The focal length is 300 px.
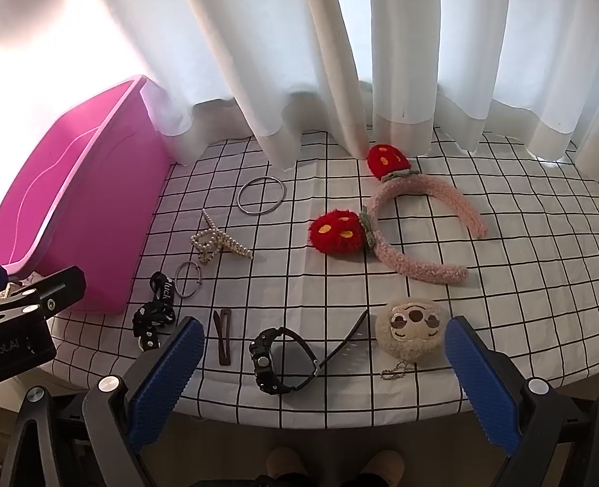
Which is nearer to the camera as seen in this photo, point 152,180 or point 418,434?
point 152,180

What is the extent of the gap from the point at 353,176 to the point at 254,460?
3.297ft

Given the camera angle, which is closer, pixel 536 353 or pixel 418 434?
pixel 536 353

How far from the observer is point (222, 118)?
49.9 centimetres

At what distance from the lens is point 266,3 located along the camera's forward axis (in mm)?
316

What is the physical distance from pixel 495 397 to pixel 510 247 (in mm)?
345

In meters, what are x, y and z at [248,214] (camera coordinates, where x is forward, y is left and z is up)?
(0.427, 0.074, 0.042)

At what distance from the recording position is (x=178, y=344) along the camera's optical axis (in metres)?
0.095

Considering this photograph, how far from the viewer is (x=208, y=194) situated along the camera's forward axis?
464 mm

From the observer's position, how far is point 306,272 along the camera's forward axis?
360mm

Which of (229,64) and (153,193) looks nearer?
(229,64)

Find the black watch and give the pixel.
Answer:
(279, 363)

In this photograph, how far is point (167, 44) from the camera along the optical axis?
14.37 inches

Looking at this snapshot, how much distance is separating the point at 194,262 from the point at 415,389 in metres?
0.320

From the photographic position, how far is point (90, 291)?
0.312m

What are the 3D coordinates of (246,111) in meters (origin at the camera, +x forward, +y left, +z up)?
(0.376, 0.074, 0.177)

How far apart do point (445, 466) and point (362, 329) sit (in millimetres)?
904

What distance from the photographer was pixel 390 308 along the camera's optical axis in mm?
287
